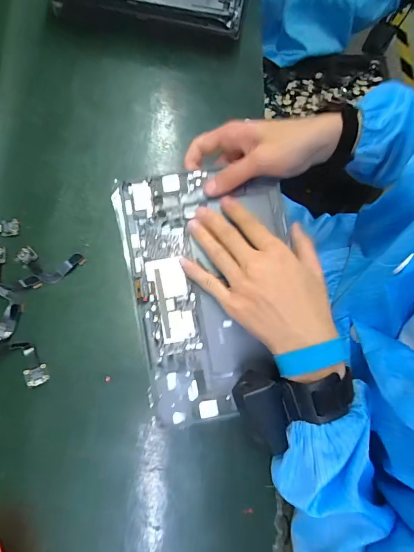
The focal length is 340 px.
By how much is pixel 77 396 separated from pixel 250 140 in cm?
32.3

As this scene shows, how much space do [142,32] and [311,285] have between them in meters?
0.415

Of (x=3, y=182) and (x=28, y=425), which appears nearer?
(x=28, y=425)

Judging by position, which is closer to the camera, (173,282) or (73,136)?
(173,282)

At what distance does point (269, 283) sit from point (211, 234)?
0.081 meters

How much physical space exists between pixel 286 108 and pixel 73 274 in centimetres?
60.3

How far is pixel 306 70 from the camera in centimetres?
74.8

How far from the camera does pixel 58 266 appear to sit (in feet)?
1.304

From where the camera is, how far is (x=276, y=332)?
0.295 m

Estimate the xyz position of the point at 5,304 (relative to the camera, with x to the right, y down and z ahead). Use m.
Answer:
(-0.223, 0.032, 0.381)

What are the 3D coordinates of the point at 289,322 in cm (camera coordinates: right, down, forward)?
(7.1, 4.0, 29.4)

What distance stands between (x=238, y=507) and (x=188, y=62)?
0.563 m

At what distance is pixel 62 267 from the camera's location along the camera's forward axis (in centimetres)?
39.7

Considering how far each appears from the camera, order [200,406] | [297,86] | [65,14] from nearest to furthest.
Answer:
[200,406]
[65,14]
[297,86]

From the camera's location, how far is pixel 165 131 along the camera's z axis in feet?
1.471

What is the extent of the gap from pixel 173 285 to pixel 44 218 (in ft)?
0.616

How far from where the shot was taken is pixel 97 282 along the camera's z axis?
396 millimetres

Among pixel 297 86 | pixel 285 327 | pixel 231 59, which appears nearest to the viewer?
pixel 285 327

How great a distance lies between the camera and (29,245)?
40.2cm

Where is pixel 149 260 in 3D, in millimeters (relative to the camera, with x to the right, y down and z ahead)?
(-60, -16, 357)

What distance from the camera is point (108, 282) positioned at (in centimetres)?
39.7

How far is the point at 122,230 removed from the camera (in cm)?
36.4

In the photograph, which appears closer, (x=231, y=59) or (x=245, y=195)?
(x=245, y=195)
